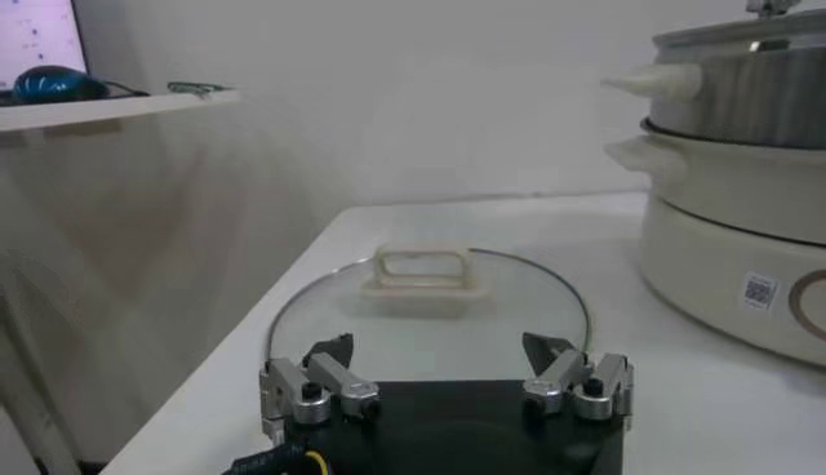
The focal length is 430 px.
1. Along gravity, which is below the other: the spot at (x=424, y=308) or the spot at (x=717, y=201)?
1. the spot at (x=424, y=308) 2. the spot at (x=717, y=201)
1
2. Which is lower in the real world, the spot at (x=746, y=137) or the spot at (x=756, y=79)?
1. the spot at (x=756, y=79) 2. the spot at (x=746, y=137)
2
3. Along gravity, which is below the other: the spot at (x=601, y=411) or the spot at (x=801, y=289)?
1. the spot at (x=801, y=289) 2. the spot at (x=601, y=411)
1
